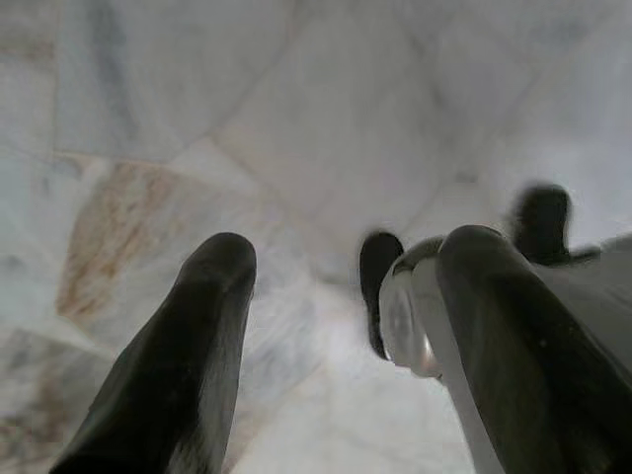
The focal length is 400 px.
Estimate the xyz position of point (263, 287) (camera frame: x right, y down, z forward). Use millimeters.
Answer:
(-83, 76, 612)

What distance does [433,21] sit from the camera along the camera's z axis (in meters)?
0.554

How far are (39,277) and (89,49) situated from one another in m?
0.360

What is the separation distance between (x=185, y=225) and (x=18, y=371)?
0.382 m

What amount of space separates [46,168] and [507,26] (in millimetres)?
711

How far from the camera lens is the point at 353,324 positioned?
612 mm

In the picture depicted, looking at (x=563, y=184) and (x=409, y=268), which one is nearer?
(x=409, y=268)

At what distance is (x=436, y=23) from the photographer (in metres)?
0.554

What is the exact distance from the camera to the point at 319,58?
56.5 cm

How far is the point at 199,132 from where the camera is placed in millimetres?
584

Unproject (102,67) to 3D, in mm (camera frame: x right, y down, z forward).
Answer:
(-316, -253, 574)

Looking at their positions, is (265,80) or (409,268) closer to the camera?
(409,268)

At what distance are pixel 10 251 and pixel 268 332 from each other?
42.8 cm

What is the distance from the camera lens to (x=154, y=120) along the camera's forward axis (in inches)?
22.97

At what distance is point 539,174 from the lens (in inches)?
22.66

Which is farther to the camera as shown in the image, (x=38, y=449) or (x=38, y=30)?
(x=38, y=449)

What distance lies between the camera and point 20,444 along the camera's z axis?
0.657m

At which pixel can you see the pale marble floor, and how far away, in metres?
(247, 118), 0.579 metres
